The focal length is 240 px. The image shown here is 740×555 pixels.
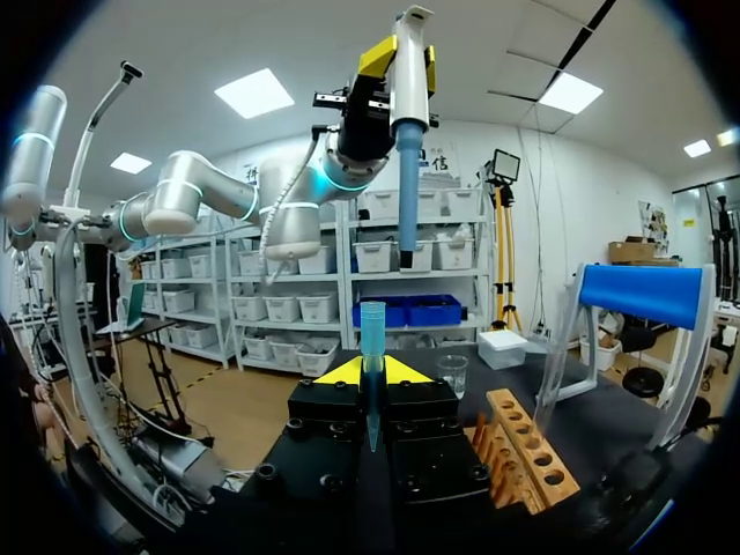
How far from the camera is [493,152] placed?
227.1 cm

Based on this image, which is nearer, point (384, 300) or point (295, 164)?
point (295, 164)

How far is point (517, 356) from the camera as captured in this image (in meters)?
0.53

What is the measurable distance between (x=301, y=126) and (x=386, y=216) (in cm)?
163.7

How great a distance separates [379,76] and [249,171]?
309.1cm

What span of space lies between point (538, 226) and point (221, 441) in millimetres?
3376

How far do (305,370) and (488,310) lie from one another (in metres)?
1.60

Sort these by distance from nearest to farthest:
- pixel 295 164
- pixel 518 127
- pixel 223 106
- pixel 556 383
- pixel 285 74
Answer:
1. pixel 556 383
2. pixel 295 164
3. pixel 285 74
4. pixel 223 106
5. pixel 518 127

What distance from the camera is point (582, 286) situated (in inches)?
12.50

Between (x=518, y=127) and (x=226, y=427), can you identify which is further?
(x=518, y=127)

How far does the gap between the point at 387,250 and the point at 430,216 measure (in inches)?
17.50

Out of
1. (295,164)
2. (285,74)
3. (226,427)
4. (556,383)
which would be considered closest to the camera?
(556,383)

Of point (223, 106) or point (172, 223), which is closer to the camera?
point (172, 223)

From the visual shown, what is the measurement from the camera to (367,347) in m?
0.10

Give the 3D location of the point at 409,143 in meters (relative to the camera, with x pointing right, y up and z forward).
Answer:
(0.020, 0.075, 0.130)

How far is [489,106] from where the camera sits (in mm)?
1949

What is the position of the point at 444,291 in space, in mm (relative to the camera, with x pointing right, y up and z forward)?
(695, -218, 2373)

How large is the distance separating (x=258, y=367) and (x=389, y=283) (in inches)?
64.24

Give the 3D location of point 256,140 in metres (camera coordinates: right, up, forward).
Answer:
(-1.506, 1.640, 2.504)

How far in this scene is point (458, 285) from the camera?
2.35 metres

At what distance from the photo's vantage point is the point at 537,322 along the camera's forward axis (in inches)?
88.19

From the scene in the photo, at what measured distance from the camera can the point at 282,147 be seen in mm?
2532

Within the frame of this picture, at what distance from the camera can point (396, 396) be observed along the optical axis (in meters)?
0.08
